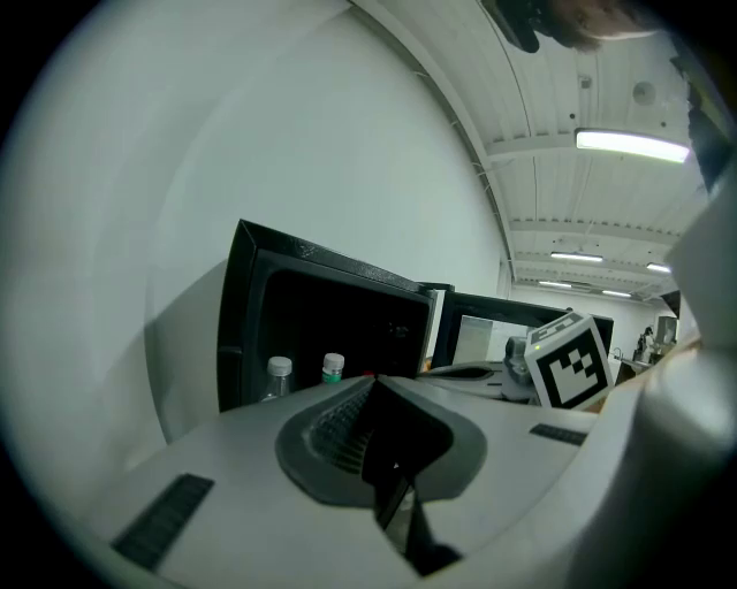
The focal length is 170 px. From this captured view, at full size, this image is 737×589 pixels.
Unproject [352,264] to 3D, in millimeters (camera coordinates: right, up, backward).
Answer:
(-24, 35, -208)

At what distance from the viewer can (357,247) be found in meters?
0.647

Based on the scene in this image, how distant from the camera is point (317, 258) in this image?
0.174 m

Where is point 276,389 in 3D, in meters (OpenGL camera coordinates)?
(-0.165, -0.168, -0.256)

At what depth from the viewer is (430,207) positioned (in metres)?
0.975

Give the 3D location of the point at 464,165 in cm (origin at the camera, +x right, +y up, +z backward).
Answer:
(91.9, 127.5, -138.8)

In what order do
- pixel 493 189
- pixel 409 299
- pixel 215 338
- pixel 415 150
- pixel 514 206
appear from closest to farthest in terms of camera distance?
1. pixel 409 299
2. pixel 215 338
3. pixel 415 150
4. pixel 493 189
5. pixel 514 206

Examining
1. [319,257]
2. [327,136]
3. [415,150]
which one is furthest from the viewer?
[415,150]

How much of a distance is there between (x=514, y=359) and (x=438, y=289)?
22.3 cm

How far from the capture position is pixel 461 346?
34.1cm

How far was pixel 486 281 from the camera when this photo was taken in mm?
2238

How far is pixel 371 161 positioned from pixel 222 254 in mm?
652

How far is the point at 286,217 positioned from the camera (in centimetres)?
45.2

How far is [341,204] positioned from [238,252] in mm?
531

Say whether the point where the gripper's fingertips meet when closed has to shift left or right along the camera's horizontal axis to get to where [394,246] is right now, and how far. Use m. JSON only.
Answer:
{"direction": "right", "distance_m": 0.094}

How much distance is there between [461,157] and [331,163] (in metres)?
1.554

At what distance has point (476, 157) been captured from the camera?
1.521 meters

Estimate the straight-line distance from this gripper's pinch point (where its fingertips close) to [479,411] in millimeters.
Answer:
64

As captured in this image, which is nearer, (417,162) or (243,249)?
(243,249)

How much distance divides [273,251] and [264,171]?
17.19 inches

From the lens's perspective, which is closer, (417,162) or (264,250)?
(264,250)

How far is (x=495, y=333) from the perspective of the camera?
0.314 m

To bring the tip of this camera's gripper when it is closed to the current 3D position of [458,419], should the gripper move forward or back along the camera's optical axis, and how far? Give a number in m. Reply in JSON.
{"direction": "back", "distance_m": 0.056}

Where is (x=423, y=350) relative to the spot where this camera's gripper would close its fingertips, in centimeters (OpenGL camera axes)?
(10.5, -7.6, -26.0)

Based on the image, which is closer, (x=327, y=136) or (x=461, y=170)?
(x=327, y=136)

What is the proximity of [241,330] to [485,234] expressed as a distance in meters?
2.600

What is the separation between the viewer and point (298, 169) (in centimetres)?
44.7
